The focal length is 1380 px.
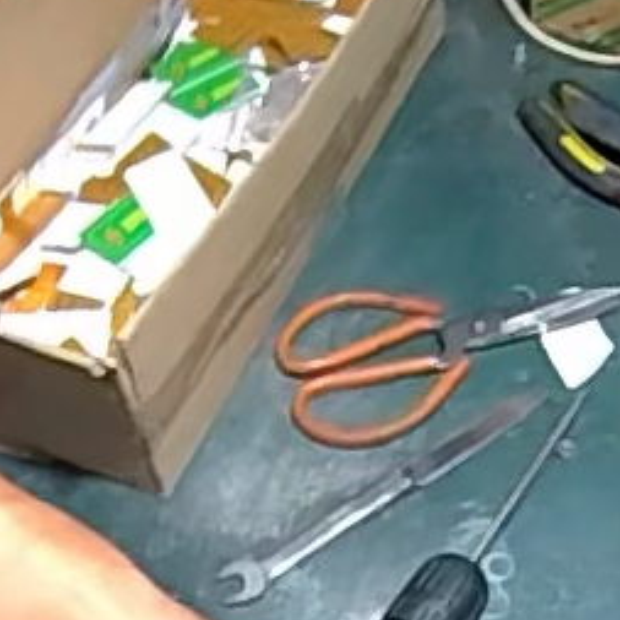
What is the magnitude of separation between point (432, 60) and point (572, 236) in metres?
0.184

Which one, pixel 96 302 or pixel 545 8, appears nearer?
pixel 96 302

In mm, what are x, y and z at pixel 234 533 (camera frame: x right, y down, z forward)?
(-39, 118, 748)

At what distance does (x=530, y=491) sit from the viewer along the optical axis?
74.1 cm

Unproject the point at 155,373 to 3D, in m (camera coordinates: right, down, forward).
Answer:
(-0.073, 0.030, 0.676)

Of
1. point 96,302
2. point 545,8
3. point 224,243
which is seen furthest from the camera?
point 545,8

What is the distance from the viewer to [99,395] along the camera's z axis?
669 millimetres

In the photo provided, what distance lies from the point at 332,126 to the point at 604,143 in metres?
0.188

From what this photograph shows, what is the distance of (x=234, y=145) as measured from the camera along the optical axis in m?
0.881

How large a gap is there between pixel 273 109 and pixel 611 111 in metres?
0.220

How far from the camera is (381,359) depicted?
0.803m

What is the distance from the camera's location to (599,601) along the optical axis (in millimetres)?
704

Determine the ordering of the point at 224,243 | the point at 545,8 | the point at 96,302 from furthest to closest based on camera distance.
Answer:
the point at 545,8 → the point at 96,302 → the point at 224,243

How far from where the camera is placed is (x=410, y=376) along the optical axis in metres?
0.796

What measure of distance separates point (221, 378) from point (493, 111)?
0.908 feet

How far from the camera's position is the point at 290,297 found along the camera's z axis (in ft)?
2.760

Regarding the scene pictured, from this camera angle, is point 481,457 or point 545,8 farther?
point 545,8

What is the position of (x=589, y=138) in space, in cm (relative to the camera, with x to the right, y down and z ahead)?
(17.9, -11.0, 86.7)

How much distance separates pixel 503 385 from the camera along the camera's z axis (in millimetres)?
792

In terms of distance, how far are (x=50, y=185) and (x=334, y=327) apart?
208 millimetres

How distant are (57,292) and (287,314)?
0.134 meters

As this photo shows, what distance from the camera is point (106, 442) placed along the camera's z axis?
27.93 inches
